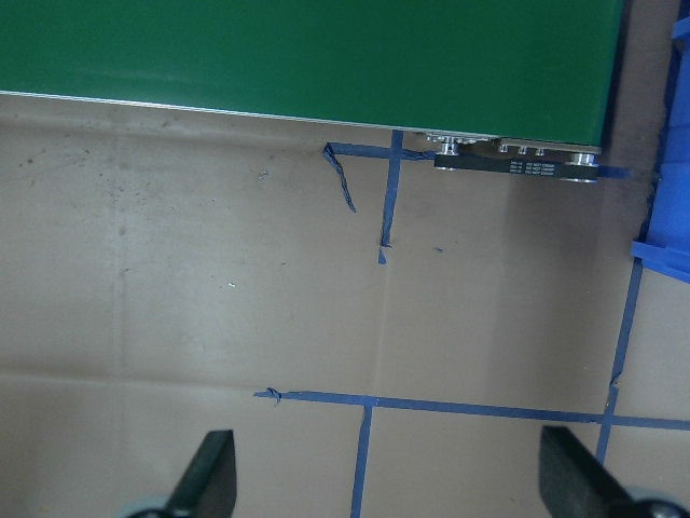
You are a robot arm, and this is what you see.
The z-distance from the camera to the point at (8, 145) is 45.1 centimeters.
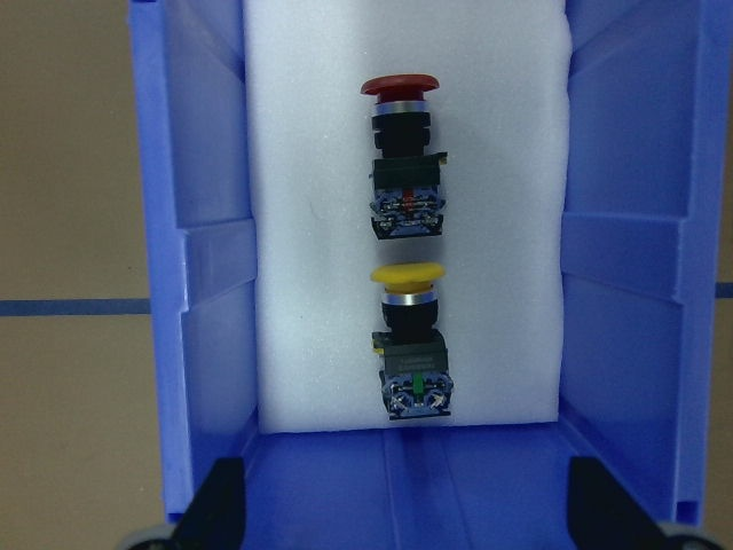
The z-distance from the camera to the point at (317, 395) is 30.2 centimeters.
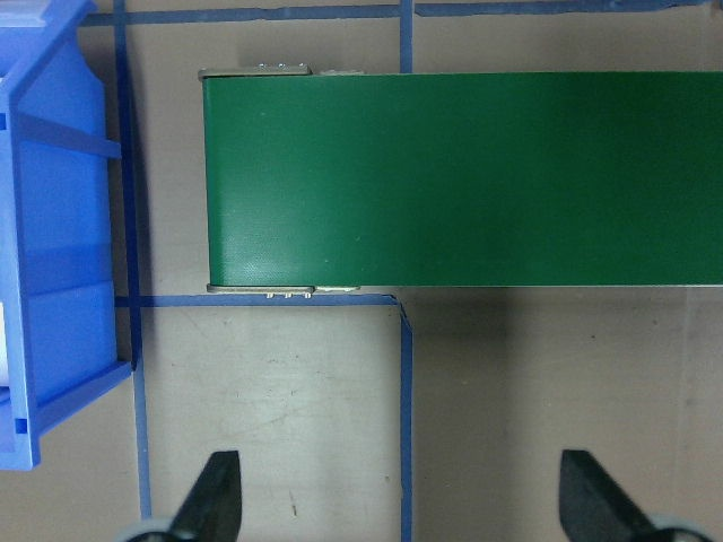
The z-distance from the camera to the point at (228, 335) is 46.3 centimeters.
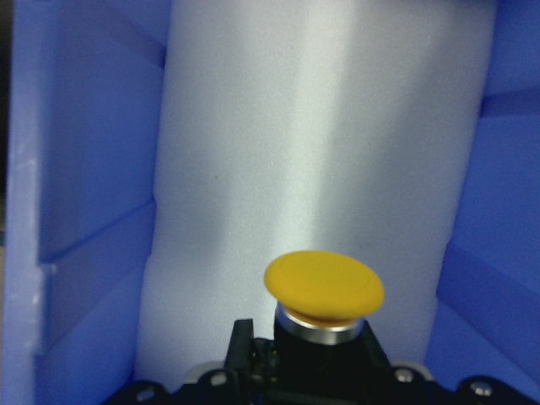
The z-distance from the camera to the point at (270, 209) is 22.3 centimeters.
